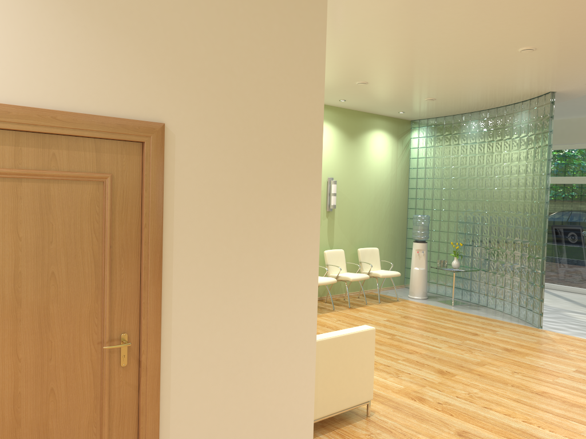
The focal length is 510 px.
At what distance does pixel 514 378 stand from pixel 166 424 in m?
3.96

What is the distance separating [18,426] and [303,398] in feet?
5.16

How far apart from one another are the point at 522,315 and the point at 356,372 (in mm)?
4779

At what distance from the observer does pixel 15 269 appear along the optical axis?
205cm

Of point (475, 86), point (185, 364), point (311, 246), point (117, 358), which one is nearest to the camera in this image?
point (117, 358)

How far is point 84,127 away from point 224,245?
90cm

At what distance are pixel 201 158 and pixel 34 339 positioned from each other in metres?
1.10

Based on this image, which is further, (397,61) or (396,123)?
(396,123)

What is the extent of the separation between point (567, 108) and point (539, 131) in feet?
7.64

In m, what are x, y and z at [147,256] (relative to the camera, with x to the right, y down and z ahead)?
(-0.68, 0.18, 2.38)

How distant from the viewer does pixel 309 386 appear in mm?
3115

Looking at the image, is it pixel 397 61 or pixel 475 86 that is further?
pixel 475 86

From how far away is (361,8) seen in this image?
4.18 meters

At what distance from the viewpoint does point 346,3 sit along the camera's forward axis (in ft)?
13.4

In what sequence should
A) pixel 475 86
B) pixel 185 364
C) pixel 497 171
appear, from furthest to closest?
pixel 497 171
pixel 475 86
pixel 185 364

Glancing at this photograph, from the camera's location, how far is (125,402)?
238 centimetres

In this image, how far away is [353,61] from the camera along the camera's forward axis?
5.81 meters

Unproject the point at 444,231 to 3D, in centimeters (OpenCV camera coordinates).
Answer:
(283, 23, 946)

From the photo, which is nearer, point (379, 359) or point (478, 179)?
point (379, 359)

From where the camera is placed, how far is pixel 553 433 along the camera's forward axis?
156 inches

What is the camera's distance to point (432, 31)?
4.68 metres

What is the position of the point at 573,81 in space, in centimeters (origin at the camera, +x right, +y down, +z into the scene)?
(356, -176, 645)

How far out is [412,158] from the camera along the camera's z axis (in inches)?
396
